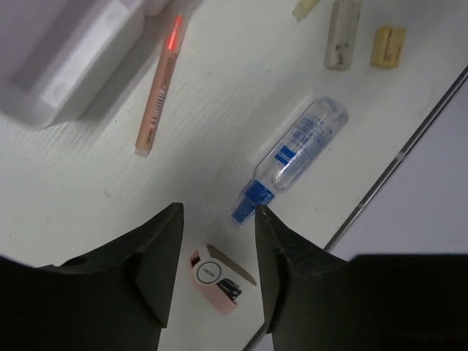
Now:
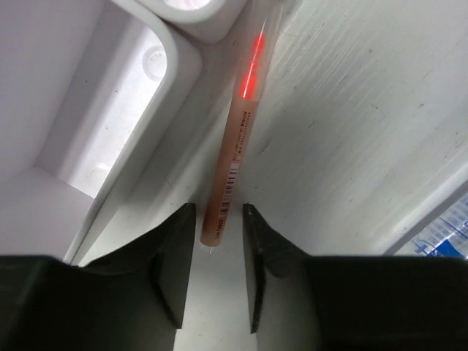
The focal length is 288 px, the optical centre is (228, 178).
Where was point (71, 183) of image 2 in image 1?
[42, 96]
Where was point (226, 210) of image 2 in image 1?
[155, 123]
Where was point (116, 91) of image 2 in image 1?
[86, 34]
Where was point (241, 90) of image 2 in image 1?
[167, 44]
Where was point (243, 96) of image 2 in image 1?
[169, 48]
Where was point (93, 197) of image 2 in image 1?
[55, 108]
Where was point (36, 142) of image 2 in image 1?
[19, 60]
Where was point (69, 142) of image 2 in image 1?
[45, 65]
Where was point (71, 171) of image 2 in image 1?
[43, 87]
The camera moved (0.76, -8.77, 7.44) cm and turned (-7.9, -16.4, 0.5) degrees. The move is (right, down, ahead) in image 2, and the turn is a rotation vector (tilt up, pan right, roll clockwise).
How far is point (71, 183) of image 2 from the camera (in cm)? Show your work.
In image 1: (42, 96)
Lens distortion: small
Without the rotation = (42, 96) rotated by (7.9, 16.4, -0.5) degrees = (137, 66)
Disparity in y = 66 - 183 = -117 px
Pixels from centre = 66 - 178 = -112 px
Depth = (focal length * move down - pixels from centre * move ahead) / disparity = (288 * (-8.77) - (-112) * 7.44) / (-117) = (-2525.76 - (-833.28)) / (-117) = -1692.48 / (-117) = 14.5 cm
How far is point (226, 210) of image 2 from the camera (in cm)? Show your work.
In image 1: (155, 123)
Lens distortion: small
Without the rotation = (155, 123) rotated by (7.9, 16.4, -0.5) degrees = (237, 83)
Disparity in y = 83 - 210 = -127 px
Pixels from centre = 83 - 178 = -95 px
Depth = (focal length * move down - pixels from centre * move ahead) / disparity = (288 * (-8.77) - (-95) * 7.44) / (-127) = (-2525.76 - (-706.8)) / (-127) = -1818.96 / (-127) = 14.3 cm
